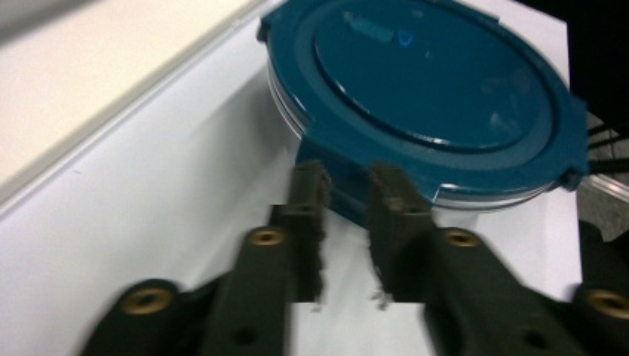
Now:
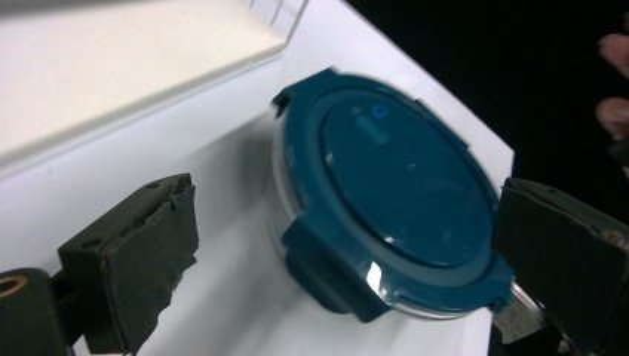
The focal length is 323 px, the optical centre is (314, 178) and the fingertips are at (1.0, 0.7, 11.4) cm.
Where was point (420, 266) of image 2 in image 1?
[464, 155]
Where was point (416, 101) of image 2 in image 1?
out of view
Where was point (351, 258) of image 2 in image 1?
[374, 163]
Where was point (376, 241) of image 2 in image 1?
[402, 140]
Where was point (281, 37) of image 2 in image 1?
out of view
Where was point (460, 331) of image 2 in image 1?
[540, 229]
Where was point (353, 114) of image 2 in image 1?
[347, 20]
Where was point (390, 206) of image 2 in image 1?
[411, 101]
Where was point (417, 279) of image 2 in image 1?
[463, 169]
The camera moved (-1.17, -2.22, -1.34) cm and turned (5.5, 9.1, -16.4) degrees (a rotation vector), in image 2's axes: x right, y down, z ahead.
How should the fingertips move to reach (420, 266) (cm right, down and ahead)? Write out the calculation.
Same point in image 1: (464, 155)
Lens distortion: small
With the camera's turn undone = (464, 155) rotated by (-5.5, -9.1, 16.4) degrees = (403, 220)
Disparity in y = 220 - 266 = -46 px
Pixels from centre = 220 - 178 = 42 px
Depth = (focal length × move down - pixels from centre × move ahead) / disparity = (323 × (-2.22) - 42 × (-1.34)) / (-46) = (-717.06 - (-56.28)) / (-46) = -660.78 / (-46) = 14.4 cm
Right of the camera = (x - centre x) × depth / focal length = (420 - 314) × 14.4 / 323 = 4.7 cm
Down from the camera = (y - centre y) × depth / focal length = (266 - 178) × 14.4 / 323 = 3.9 cm
Offset = (right, down, depth) - fingertips = (4.7, 3.9, 14.4) - (1.0, 0.7, 11.4) = (3.7, 3.2, 3.0) cm
Is that point where the fingertips would close? no
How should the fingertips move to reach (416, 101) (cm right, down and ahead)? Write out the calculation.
Same point in image 1: out of view, so can't triangulate
Depth ≈ 22.2 cm
Right of the camera = (x - centre x) × depth / focal length = (416 - 314) × 22.2 / 323 = 7.0 cm
Down from the camera = (y - centre y) × depth / focal length = (101 - 178) × 22.2 / 323 = -5.3 cm
Offset = (right, down, depth) - fingertips = (7.0, -5.3, 22.2) - (1.0, 0.7, 11.4) = (6.0, -6.0, 10.8) cm
Is that point where the fingertips would close? no
